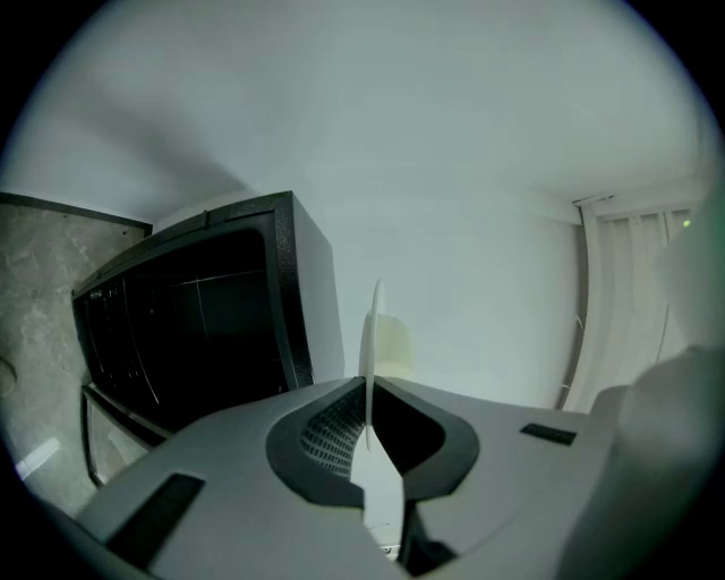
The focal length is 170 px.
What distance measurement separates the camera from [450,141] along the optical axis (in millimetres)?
436

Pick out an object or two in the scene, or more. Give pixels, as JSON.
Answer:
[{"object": "plate", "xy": [372, 339]}, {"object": "fridge", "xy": [193, 327]}]

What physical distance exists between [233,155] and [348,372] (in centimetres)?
88.9

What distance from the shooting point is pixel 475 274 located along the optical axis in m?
0.682

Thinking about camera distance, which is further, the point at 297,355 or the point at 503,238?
the point at 503,238

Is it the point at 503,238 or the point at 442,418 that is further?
the point at 503,238

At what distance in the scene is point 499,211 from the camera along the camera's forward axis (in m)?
0.649

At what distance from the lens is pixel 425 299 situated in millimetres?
670

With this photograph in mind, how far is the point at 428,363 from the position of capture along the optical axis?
713 millimetres

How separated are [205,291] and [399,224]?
0.683 m

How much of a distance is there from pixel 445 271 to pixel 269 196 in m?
0.674

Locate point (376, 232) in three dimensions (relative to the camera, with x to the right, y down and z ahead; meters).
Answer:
(0.047, -0.220, 0.612)

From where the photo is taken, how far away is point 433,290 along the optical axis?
66.9cm

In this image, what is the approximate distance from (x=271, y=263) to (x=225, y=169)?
0.595 metres

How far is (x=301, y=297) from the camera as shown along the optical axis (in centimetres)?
16.3

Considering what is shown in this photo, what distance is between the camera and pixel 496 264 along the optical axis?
27.08 inches

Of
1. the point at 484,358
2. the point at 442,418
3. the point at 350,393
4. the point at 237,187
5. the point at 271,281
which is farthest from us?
the point at 484,358

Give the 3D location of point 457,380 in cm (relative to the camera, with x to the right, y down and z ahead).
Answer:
(47.1, 44.6, 74.9)
